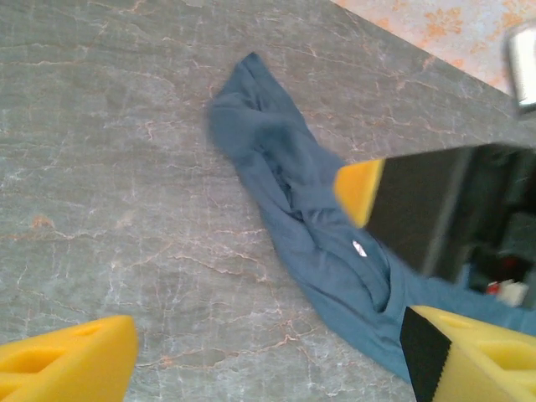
- How far does the arm still need to advance before the fingertips are even with the cloth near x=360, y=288 in mm?
- 226 mm
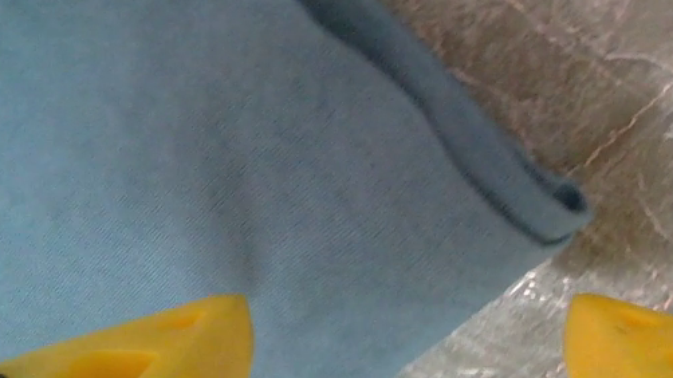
- How far does the arm still need to advance before the fingertips are even with the cloth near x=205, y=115 in mm?
- 19 mm
